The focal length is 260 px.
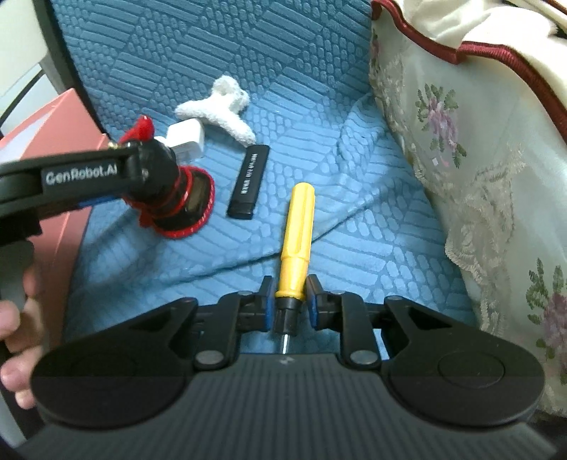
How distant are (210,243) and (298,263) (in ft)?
0.31

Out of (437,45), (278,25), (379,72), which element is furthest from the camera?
(379,72)

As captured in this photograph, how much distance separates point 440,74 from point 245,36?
0.20 m

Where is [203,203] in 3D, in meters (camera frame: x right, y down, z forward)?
(-0.070, -0.014, 0.212)

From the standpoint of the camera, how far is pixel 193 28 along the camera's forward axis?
0.21m

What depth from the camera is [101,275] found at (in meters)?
0.20

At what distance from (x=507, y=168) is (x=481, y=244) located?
0.185 feet

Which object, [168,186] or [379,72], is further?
[379,72]

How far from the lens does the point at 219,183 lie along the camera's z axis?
249mm

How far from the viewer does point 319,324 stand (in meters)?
0.10

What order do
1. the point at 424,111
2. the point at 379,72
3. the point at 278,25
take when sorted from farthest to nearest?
the point at 379,72 > the point at 278,25 > the point at 424,111

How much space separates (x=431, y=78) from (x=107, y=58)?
13.41 inches

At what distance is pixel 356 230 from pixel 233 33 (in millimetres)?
239

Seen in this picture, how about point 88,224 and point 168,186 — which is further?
point 88,224

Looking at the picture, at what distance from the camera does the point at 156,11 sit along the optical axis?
0.614 feet

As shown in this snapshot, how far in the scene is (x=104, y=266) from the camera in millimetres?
210

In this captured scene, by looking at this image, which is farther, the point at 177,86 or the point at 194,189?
the point at 177,86

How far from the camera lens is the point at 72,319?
18.1cm

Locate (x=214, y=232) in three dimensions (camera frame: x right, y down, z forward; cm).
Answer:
(-6.2, 1.1, 21.8)

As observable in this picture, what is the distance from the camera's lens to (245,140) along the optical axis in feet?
0.83

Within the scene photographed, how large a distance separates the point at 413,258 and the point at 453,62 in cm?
15.4

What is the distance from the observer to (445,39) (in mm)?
139

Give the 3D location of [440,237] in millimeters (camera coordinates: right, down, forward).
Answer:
(126, 14, 190)
